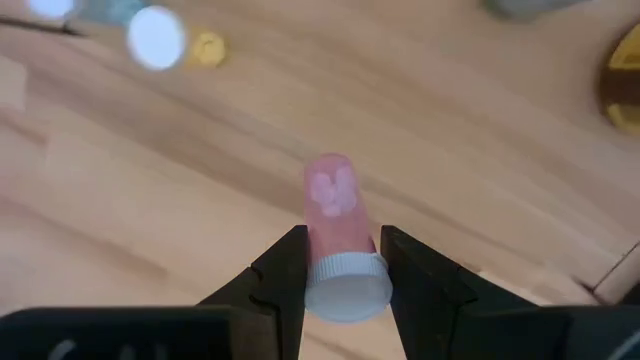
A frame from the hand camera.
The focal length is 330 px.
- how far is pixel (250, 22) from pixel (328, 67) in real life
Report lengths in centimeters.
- 5.6 cm
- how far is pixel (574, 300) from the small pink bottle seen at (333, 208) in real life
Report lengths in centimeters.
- 29.9 cm
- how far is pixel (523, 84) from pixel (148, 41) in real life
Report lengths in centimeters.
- 20.9 cm
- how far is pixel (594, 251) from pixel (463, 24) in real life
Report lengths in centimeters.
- 18.0 cm
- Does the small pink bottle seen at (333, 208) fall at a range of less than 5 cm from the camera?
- no
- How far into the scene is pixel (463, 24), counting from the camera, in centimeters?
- 18.9 cm
